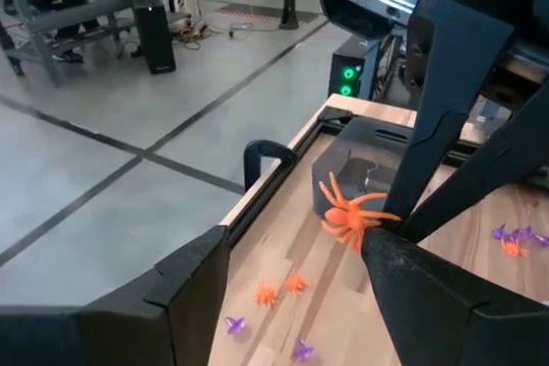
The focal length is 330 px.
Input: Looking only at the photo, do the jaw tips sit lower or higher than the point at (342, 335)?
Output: Higher
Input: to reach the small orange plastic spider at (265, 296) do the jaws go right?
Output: Nope
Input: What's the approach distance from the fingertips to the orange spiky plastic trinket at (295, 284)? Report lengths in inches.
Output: 10.1
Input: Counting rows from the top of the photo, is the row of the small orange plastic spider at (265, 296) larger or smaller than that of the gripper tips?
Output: Larger
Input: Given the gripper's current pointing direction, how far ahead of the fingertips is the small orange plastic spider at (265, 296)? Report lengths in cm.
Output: 24.1
